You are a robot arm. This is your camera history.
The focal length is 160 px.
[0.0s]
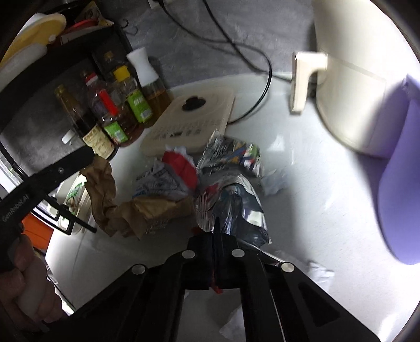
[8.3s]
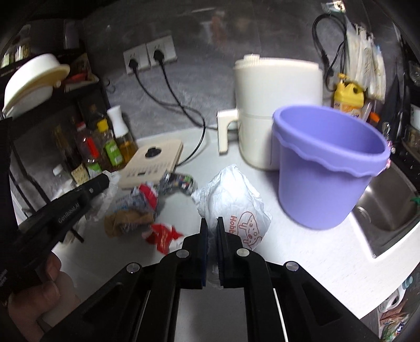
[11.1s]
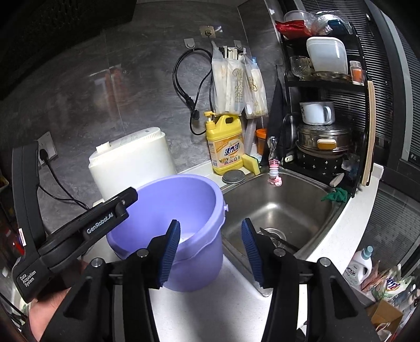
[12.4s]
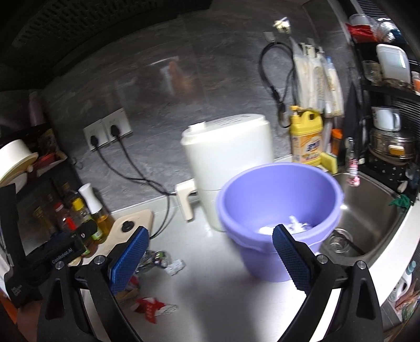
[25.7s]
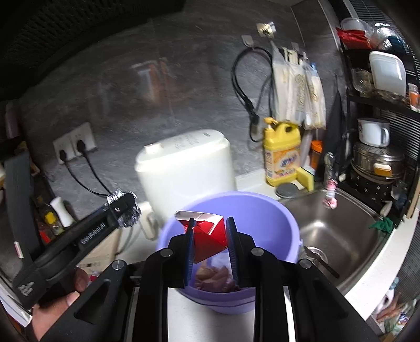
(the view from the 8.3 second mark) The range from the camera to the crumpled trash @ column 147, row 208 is 28.9 cm.
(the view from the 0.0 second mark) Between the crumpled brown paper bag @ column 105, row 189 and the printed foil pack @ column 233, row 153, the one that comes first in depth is the crumpled brown paper bag.
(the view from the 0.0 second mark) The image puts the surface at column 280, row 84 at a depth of 31.7 cm.
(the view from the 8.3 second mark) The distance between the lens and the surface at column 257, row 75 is 24.4 cm.
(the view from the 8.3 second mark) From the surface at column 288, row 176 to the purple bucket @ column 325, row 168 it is 7.5 cm.
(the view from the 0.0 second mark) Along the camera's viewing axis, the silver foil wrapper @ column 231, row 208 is 12.8 cm out.
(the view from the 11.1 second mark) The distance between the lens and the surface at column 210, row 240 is 18.6 cm.
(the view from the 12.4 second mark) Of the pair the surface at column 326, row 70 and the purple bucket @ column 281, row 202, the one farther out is the surface at column 326, row 70.
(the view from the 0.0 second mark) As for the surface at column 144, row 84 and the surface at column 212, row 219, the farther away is the surface at column 144, row 84.
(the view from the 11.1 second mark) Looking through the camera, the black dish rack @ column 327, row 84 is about 33.5 cm away.
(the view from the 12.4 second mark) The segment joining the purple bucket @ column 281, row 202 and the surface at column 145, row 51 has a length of 58.9 cm.
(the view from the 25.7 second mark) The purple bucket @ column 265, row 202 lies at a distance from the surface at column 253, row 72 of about 44.7 cm.
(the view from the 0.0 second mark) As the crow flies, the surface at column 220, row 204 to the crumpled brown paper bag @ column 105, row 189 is 11.2 cm.
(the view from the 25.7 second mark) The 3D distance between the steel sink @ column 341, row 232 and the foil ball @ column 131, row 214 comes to 64.9 cm.
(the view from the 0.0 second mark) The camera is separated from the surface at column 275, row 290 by 6.1 cm.
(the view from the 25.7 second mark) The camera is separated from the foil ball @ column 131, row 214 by 17.7 cm.
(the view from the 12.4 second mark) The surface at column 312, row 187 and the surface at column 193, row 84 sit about 44.0 cm from each other.
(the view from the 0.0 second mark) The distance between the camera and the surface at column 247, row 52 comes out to 28.4 cm.
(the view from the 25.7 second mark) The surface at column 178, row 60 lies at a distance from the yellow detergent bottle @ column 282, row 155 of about 45.3 cm.
